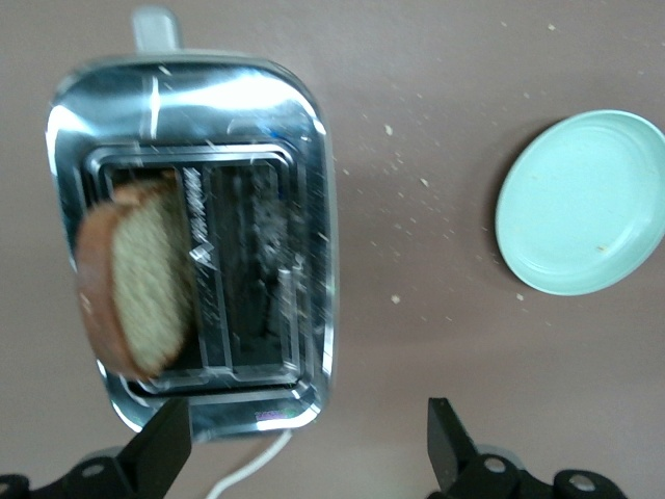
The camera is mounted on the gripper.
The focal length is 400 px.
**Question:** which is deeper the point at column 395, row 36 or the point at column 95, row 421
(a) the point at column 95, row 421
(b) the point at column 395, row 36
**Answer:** a

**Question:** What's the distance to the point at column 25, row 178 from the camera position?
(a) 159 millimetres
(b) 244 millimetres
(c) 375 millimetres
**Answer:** c

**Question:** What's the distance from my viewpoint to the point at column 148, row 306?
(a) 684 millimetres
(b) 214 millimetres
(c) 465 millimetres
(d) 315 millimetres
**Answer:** b

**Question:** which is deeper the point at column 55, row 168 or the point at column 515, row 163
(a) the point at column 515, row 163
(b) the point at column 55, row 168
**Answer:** a

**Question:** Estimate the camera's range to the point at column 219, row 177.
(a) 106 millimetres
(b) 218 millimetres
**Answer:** b

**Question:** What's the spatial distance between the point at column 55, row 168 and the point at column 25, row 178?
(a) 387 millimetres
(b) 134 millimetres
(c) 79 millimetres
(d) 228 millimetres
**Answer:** d

